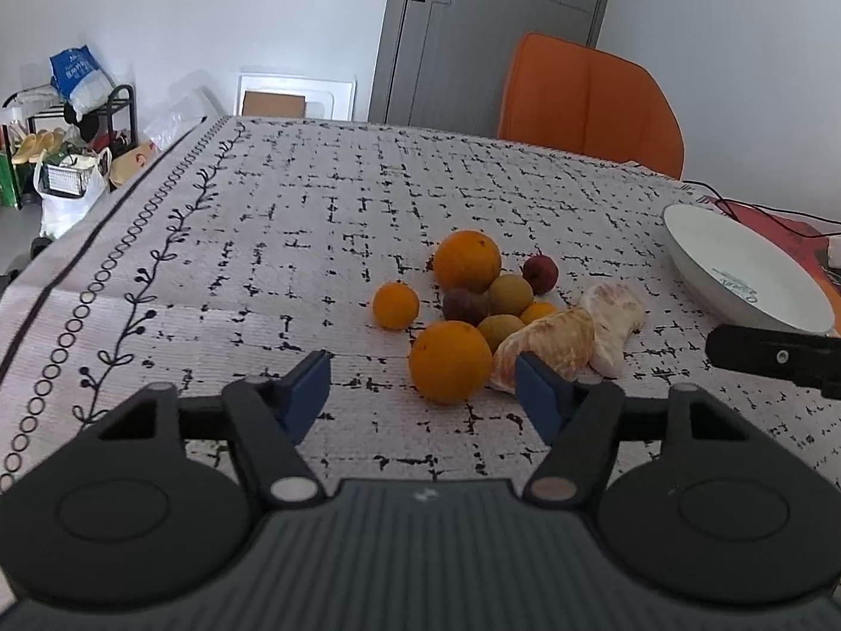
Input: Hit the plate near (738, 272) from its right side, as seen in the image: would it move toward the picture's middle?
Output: Yes.
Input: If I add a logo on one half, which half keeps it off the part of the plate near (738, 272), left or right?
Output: Left.
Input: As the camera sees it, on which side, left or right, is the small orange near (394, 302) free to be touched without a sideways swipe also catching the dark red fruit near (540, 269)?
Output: Left.
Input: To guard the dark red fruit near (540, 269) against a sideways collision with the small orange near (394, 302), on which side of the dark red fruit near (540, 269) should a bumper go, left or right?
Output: Left.
